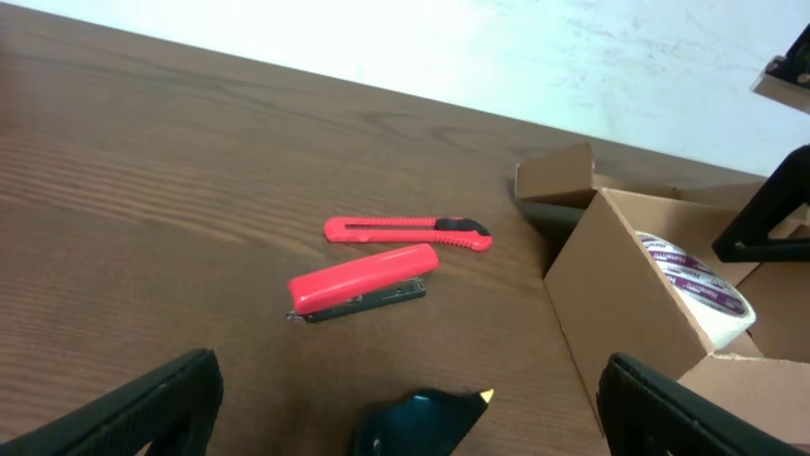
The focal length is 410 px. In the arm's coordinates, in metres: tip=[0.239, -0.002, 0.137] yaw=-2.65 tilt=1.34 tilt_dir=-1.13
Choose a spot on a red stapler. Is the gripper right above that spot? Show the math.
Red stapler: pixel (363, 275)
Where the gripper would land: below the image
Error right in the image ~ -0.004 m
Error up in the image ~ 0.137 m
Image right, in the arm's axes = (cos(yaw), sin(yaw)) = (cos(-2.65), sin(-2.65)) = (-0.882, -0.472)
Image up, in the arm's axes = (-sin(yaw), cos(yaw)) = (0.472, -0.882)
Move = error right * image right + error up * image up = -0.004 * (-0.882, -0.472) + 0.137 * (0.472, -0.882) = (0.068, -0.119) m
New position = tip + move = (0.239, -0.002) + (0.068, -0.119) = (0.307, -0.121) m
Distance to move = sqrt(0.068**2 + (-0.119)**2) = 0.137 m
Lined up (within 0.02 m)? 0.137 >= 0.02, so no
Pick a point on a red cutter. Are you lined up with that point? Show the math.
Red cutter: pixel (405, 228)
Where the gripper would land: below the image
Error right in the image ~ 0.029 m
Error up in the image ~ 0.226 m
Image right, in the arm's axes = (cos(yaw), sin(yaw)) = (cos(-2.65), sin(-2.65)) = (-0.882, -0.472)
Image up, in the arm's axes = (-sin(yaw), cos(yaw)) = (0.472, -0.882)
Move = error right * image right + error up * image up = 0.029 * (-0.882, -0.472) + 0.226 * (0.472, -0.882) = (0.081, -0.213) m
New position = tip + move = (0.239, -0.002) + (0.081, -0.213) = (0.320, -0.215) m
Distance to move = sqrt(0.081**2 + (-0.213)**2) = 0.228 m
Lined up (within 0.02 m)? 0.228 >= 0.02, so no
